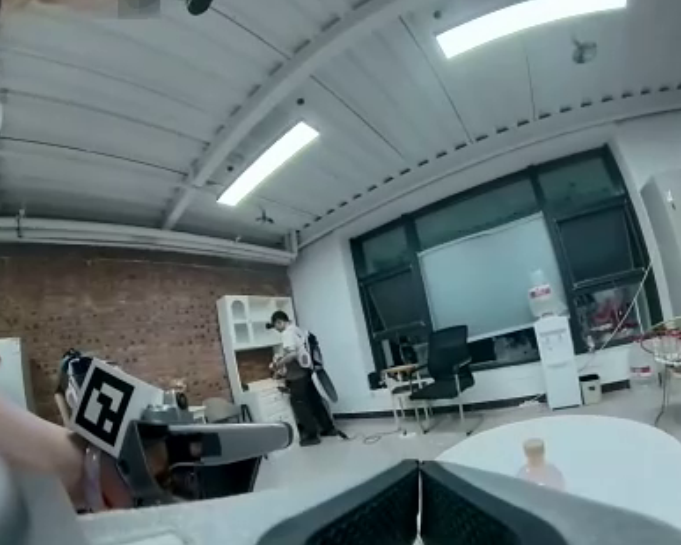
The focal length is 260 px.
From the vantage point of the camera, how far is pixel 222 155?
2.186 m

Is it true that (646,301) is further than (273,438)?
Yes

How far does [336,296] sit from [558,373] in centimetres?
282.4

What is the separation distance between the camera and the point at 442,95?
201.7 cm

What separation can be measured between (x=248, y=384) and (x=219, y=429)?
334.5 centimetres

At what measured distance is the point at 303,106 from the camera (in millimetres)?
2089

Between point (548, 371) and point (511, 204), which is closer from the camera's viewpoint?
point (548, 371)

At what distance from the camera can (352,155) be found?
274.7 centimetres

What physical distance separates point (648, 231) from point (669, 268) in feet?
1.623

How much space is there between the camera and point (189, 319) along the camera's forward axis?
3.052 metres

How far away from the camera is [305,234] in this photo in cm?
408.6

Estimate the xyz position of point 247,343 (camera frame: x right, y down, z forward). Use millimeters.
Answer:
(-1123, 796, 3160)

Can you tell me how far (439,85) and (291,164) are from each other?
5.022 feet

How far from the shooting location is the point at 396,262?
3.514 metres

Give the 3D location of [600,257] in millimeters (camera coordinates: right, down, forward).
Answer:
(2548, -300, 1887)

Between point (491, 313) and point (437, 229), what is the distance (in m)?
1.265

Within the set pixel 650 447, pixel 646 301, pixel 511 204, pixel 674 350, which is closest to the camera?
pixel 650 447

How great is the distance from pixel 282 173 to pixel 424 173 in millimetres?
1520

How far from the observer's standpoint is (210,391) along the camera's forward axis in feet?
9.429

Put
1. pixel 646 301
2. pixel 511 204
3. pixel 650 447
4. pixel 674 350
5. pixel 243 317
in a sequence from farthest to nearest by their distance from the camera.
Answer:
1. pixel 243 317
2. pixel 511 204
3. pixel 646 301
4. pixel 674 350
5. pixel 650 447

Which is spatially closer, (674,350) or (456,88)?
(674,350)

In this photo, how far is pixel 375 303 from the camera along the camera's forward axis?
3639 mm

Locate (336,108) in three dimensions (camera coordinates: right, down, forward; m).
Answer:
(-0.088, -1.334, 2.139)
